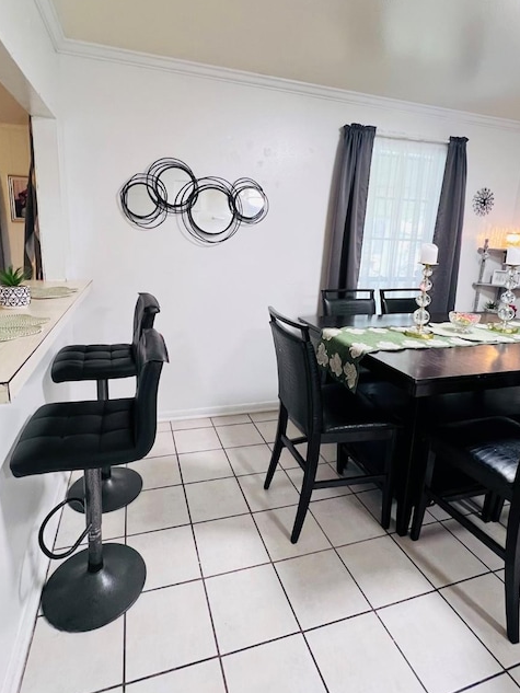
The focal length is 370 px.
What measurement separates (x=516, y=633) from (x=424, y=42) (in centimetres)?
282

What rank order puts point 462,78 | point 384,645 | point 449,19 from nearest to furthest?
point 384,645
point 449,19
point 462,78

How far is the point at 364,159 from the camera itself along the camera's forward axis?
285 centimetres

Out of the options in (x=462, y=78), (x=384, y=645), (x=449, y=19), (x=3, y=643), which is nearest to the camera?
(x=3, y=643)

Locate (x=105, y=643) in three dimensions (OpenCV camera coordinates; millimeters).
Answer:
(-544, 1024, 1397)

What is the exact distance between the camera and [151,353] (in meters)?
1.21

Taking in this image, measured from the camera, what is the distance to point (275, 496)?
85.1 inches

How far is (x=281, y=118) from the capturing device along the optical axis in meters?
2.65

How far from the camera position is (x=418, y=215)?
3.30 metres

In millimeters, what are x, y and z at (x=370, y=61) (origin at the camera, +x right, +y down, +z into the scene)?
(703, -1826, 2237)

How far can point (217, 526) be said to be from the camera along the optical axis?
1.94 m

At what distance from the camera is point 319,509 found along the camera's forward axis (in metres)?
2.09

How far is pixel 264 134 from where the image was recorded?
2637 mm

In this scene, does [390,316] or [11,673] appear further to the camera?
[390,316]

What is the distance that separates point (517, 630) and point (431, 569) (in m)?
0.35

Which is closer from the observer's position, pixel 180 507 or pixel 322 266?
pixel 180 507

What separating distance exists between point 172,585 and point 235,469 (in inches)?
32.8

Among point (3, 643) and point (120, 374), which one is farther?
point (120, 374)

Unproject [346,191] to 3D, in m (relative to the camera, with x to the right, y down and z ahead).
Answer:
(0.68, -1.24, 2.86)

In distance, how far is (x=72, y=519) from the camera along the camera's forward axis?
1934 millimetres

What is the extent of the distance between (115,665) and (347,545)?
105 centimetres

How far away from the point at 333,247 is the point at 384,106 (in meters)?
1.22

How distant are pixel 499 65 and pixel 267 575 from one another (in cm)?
320
